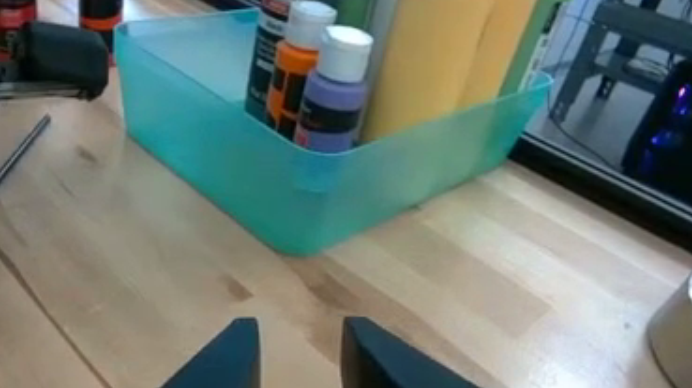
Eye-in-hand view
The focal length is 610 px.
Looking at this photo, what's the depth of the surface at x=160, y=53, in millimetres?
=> 395mm
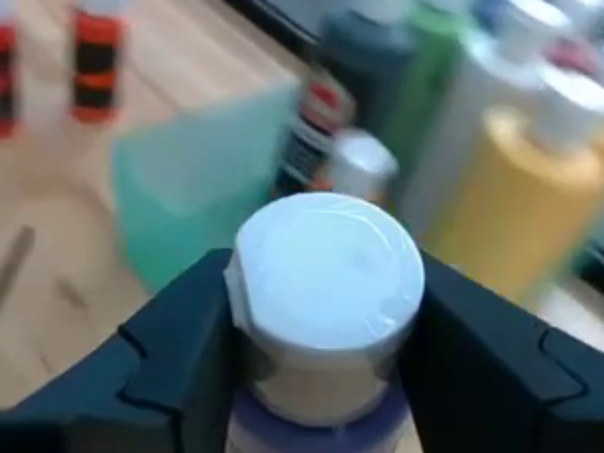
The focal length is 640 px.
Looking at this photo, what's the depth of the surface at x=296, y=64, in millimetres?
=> 530mm
